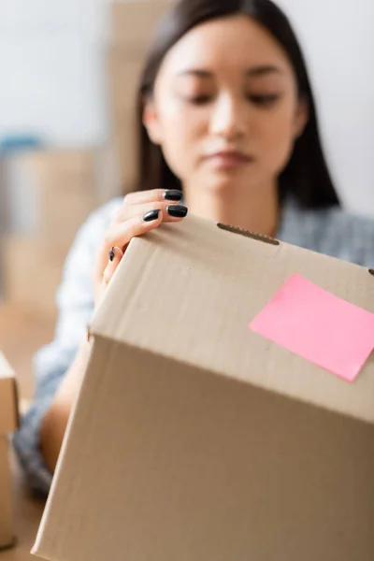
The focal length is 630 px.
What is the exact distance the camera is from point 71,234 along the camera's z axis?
7.32ft

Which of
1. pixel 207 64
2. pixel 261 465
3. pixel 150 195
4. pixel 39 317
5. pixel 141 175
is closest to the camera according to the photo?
pixel 261 465

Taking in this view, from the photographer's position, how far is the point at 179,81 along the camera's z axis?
97cm

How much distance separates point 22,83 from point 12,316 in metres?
0.84

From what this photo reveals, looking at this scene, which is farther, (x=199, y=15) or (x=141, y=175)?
(x=141, y=175)

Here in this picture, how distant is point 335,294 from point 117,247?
0.21m

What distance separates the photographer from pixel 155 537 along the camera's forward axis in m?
0.48

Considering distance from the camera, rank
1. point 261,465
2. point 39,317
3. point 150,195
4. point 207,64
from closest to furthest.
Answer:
1. point 261,465
2. point 150,195
3. point 207,64
4. point 39,317

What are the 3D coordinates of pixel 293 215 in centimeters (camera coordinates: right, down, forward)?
(19, -12, 114)

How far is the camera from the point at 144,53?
1.99 m

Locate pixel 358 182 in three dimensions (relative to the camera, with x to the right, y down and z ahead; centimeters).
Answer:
(38, -22, 138)

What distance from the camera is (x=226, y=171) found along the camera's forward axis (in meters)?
0.95

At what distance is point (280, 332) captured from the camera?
0.47 meters

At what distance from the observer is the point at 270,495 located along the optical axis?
0.46 metres

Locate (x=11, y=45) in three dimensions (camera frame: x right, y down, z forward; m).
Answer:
(-0.62, -0.83, 2.21)

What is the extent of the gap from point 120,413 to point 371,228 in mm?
805

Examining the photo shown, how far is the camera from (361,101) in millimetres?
1328

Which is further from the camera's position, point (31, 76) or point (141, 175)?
point (31, 76)

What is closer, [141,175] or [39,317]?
[141,175]

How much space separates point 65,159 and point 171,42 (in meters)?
1.20

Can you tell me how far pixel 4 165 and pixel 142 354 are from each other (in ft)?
6.44

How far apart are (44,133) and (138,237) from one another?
6.27ft

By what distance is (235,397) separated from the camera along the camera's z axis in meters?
0.43
